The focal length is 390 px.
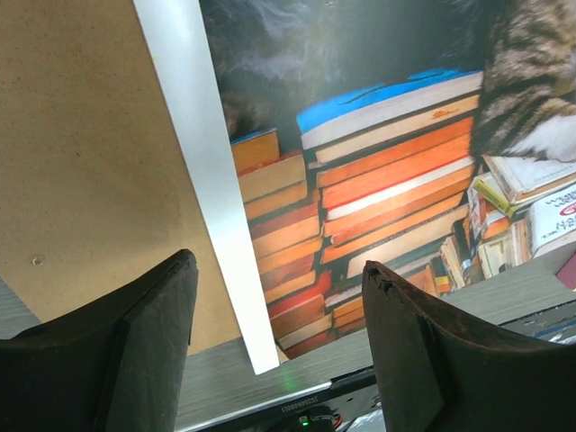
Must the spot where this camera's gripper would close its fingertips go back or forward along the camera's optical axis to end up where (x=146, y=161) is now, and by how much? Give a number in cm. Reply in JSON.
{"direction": "back", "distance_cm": 1.9}

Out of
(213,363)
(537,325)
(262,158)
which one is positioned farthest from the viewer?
(537,325)

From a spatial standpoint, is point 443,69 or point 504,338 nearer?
point 504,338

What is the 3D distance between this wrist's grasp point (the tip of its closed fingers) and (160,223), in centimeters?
4.9

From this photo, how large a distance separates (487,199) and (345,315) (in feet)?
0.37

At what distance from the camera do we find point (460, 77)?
157 mm

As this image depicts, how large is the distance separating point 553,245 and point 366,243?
19.9 centimetres

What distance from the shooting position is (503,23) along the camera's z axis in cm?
14.7

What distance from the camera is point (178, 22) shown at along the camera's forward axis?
0.11m

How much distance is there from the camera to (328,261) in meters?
0.21

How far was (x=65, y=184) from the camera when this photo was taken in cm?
12.5

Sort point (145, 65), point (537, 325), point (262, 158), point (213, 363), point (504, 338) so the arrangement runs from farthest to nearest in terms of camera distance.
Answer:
point (537, 325), point (213, 363), point (262, 158), point (145, 65), point (504, 338)

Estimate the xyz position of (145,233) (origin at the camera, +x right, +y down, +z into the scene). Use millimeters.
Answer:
(-55, 7, 150)

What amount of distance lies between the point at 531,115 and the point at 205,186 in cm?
16.2

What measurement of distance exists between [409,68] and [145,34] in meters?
0.09

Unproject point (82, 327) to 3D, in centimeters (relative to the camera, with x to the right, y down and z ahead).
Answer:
(-4.1, 2.2, 7.8)

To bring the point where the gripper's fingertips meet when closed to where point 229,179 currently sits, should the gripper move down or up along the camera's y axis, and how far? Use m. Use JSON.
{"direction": "up", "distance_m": 0.032}

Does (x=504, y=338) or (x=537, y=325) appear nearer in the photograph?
(x=504, y=338)

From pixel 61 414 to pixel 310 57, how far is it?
0.378 ft

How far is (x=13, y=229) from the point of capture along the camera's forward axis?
0.13 metres

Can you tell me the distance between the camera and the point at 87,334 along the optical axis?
0.234 ft

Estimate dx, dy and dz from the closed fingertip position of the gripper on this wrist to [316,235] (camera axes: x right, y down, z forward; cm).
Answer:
(1.7, -0.9, 4.1)

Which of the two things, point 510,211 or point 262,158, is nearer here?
point 262,158

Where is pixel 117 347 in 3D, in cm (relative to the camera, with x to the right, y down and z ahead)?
(-3.5, 2.7, 7.9)

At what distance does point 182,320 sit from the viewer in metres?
0.12

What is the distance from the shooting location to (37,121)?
0.358 ft

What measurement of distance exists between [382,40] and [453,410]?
11.5cm
